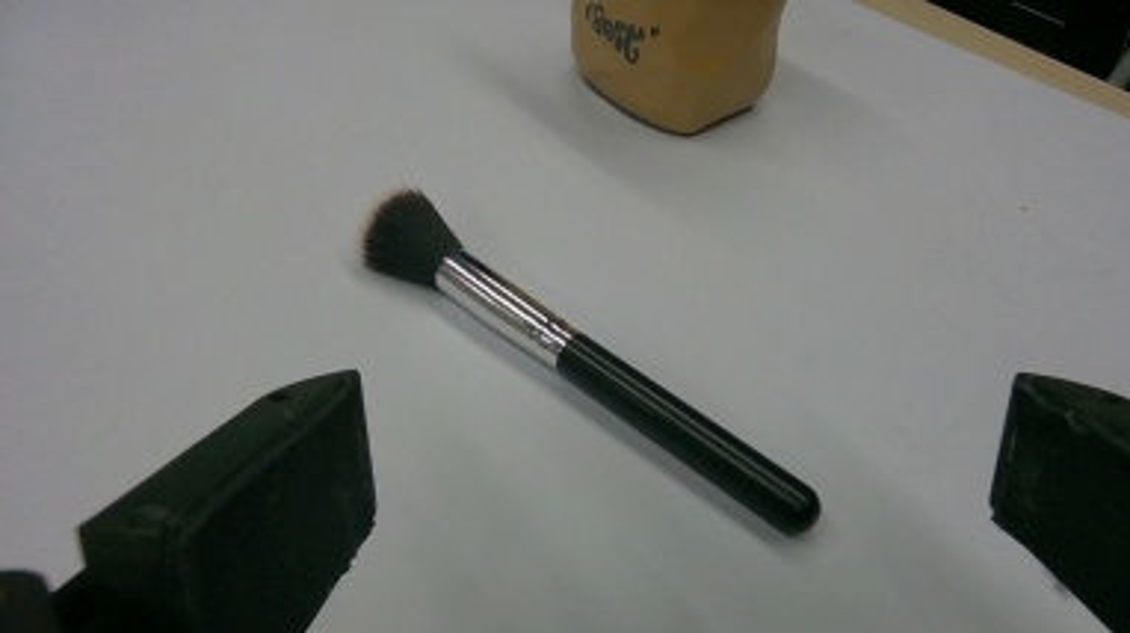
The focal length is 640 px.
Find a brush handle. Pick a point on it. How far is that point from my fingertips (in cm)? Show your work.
Where the fingertips would meet: at (676, 403), depth ≈ 11.2 cm
Brush handle: at (720, 457), depth ≈ 15.1 cm
Forward = object depth − fingertip depth = 15.1 − 11.2 = 3.9 cm
Right of the fingertips ≈ 1.4 cm
Down from the fingertips ≈ 1.5 cm
Total distance = √(forward² + right² + down²) = √(3.9² + 1.4² + 1.5²) = 4.4 cm
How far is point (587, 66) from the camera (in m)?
0.260
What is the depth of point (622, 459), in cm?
16.2
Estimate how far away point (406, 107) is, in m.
0.253
